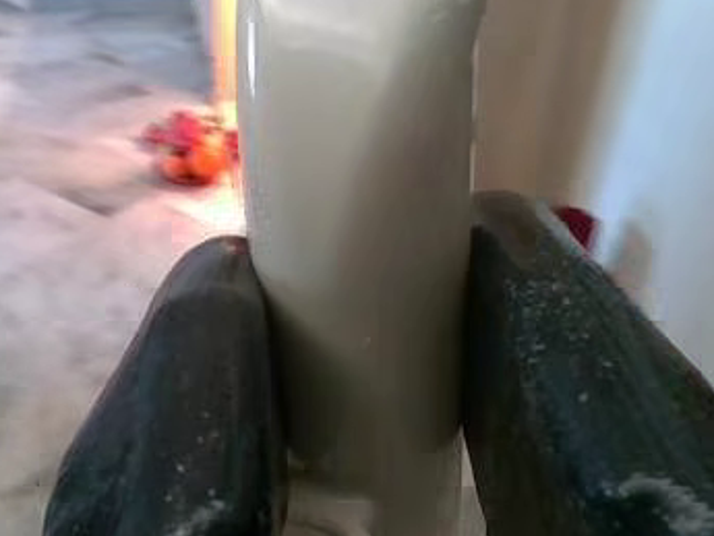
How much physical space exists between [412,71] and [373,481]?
4.0 cm

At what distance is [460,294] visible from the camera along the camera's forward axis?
0.253 feet

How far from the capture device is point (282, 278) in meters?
0.077

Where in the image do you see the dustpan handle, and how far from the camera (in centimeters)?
[365, 143], 7.1 centimeters

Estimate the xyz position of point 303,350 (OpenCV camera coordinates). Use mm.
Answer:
(-5, 8, 78)

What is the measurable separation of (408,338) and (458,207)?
0.041 feet

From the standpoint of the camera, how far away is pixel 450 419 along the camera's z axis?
0.281ft

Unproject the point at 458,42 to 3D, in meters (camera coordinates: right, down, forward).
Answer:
(0.008, -0.018, 0.070)

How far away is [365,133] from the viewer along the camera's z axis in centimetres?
7.0

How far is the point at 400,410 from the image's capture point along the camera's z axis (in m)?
0.081

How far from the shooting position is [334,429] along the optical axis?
8.1cm

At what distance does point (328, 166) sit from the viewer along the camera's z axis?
0.072 metres

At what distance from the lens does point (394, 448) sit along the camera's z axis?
0.082 meters
